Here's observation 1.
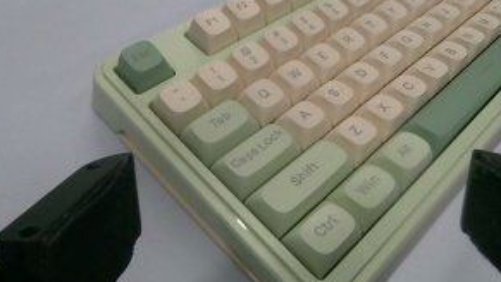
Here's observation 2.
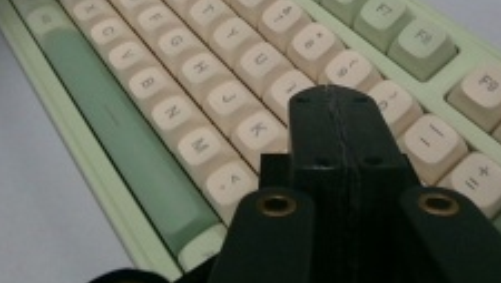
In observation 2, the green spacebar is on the left.
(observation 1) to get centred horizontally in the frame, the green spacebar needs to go left.
